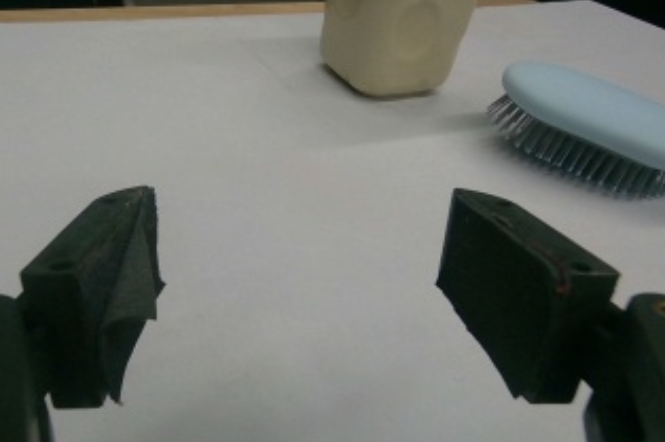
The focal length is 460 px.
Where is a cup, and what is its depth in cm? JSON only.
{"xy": [399, 39], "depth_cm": 29.1}
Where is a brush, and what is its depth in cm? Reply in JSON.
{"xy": [604, 127], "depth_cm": 24.7}
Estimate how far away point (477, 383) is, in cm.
16.4
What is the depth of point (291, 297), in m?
0.18
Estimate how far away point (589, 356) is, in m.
0.07
